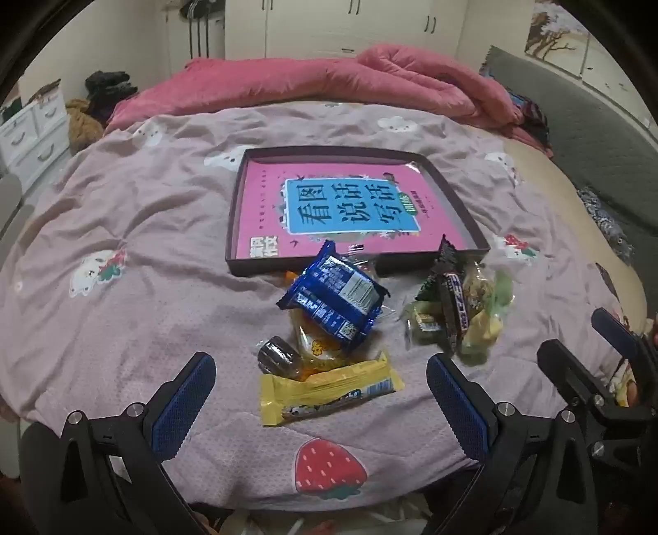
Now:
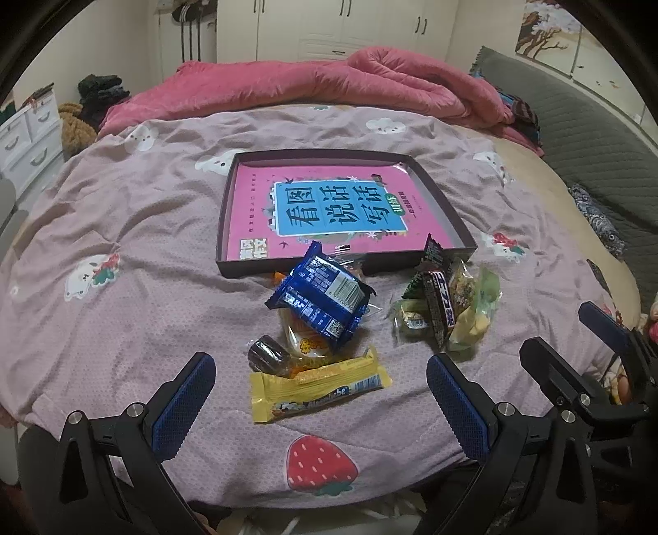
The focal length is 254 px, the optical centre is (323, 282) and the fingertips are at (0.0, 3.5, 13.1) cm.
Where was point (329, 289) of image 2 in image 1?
[343, 290]
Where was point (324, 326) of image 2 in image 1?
[337, 328]
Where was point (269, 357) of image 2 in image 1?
[279, 358]
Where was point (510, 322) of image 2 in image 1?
[521, 325]
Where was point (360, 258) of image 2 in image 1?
[374, 258]
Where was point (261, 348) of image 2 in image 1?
[272, 349]
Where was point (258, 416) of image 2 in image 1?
[268, 419]
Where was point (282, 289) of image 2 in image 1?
[295, 290]
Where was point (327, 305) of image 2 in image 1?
[340, 307]
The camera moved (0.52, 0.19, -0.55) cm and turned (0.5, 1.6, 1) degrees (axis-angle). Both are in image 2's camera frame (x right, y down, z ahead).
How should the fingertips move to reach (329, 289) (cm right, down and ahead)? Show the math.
In image 1: (343, 290)
Lens distortion: small
With the camera's turn undone = (343, 290) rotated by (-0.5, -1.6, -1) degrees = (336, 292)
Parallax in x = 336 - 329 = 7 px, too small to triangulate
Depth ≈ 19.3 cm
Right of the camera = (x - centre x) * depth / focal length = (329 - 323) * 19.3 / 254 = 0.5 cm
Down from the camera = (y - centre y) * depth / focal length = (289 - 282) * 19.3 / 254 = 0.5 cm
From the fingertips = (right, down, depth) - fingertips = (0.5, 0.5, 19.3) - (0.0, 3.5, 13.1) = (0.5, -3.0, 6.2) cm
Would closing now pinch that exact spot? no
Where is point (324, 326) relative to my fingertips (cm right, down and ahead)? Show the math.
In image 1: (337, 328)
Lens distortion: small
With the camera's turn undone = (337, 328) rotated by (-0.5, -1.6, -1) degrees = (331, 330)
Parallax in x = 331 - 324 = 7 px, too small to triangulate
Depth ≈ 18.7 cm
Right of the camera = (x - centre x) * depth / focal length = (324 - 323) * 18.7 / 254 = 0.1 cm
Down from the camera = (y - centre y) * depth / focal length = (326 - 282) * 18.7 / 254 = 3.2 cm
From the fingertips = (right, down, depth) - fingertips = (0.1, 3.2, 18.7) - (0.0, 3.5, 13.1) = (0.1, -0.3, 5.6) cm
Would closing now pinch that exact spot? no
